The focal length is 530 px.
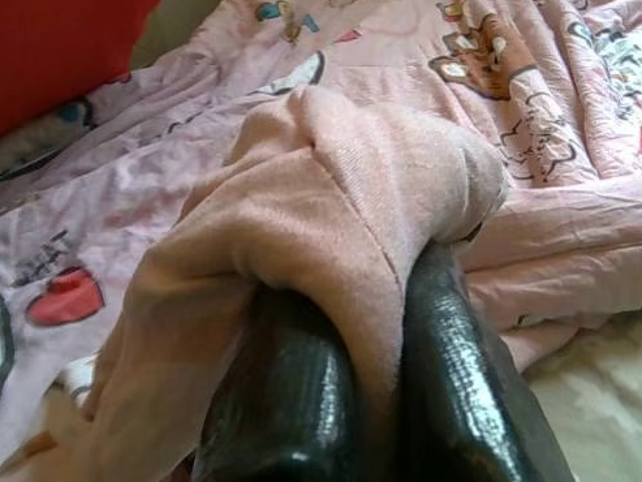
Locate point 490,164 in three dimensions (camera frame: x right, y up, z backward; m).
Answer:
(0.032, 0.014, -0.098)

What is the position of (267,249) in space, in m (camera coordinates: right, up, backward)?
(-0.007, -0.001, -0.067)

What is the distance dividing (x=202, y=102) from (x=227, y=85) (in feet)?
0.147

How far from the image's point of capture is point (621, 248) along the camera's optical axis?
15.90 inches

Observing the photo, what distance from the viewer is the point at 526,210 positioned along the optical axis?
41.4 centimetres

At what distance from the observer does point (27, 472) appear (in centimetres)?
28.9

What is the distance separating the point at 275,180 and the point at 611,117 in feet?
2.141

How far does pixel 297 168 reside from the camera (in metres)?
0.074

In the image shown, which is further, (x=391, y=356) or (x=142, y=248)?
(x=142, y=248)

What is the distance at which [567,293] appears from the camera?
0.402 metres

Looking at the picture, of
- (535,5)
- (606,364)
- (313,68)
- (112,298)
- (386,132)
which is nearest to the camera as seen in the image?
(386,132)

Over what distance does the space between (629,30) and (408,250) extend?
949 mm

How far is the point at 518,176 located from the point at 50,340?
19.27 inches

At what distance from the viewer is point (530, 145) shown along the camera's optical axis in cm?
59.2

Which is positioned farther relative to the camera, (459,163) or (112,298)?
(112,298)

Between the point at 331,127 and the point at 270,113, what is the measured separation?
20 millimetres

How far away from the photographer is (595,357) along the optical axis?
412 mm

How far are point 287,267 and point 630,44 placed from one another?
90.4 centimetres

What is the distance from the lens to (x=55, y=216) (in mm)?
518

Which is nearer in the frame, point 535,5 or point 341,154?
point 341,154

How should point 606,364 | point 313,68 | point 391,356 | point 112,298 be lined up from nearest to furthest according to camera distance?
point 391,356
point 606,364
point 112,298
point 313,68

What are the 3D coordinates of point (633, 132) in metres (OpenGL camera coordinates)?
(0.364, 0.127, -0.593)

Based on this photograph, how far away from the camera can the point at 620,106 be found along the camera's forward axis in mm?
638
